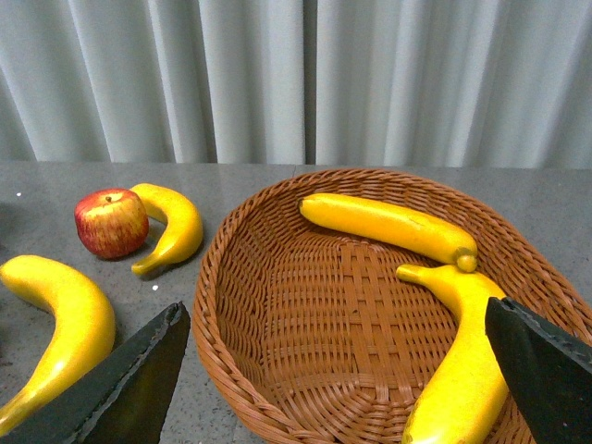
Measured against the claw, the small banana at pixel 457,409 lies right.
For pointing at the basket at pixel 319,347, the required shift in the wrist image is down.
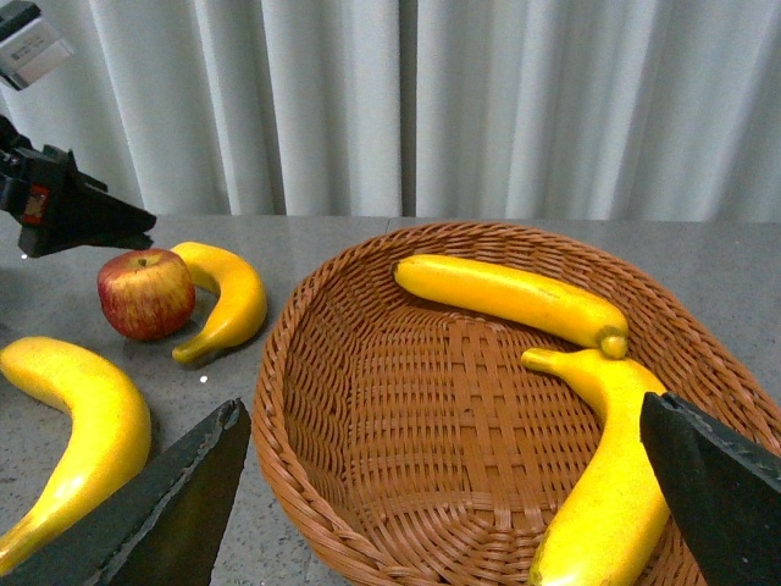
Measured against the claw, the small banana at pixel 603,534 lies right.
For pointing at the basket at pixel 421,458, the required shift in the wrist image is down.
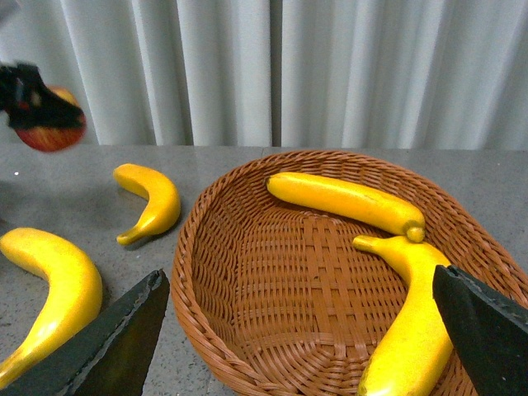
Measured against the claw, the small banana at pixel 145,181 lies left.
For pointing at the basket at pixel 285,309, the required shift in the wrist image is down.
